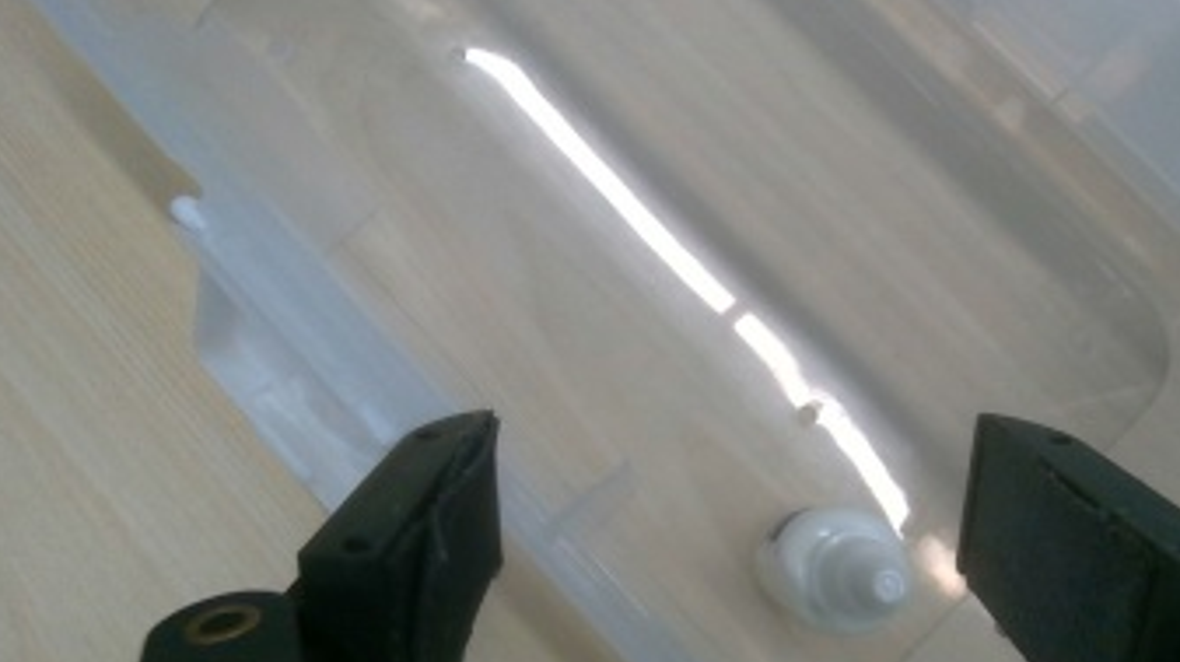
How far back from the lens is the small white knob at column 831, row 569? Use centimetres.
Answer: Around 22.8 centimetres
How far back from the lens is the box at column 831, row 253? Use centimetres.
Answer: Around 24.4 centimetres
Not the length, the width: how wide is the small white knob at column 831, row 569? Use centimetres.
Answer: Around 4.3 centimetres
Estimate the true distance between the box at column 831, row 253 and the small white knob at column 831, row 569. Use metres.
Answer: Around 0.099 metres
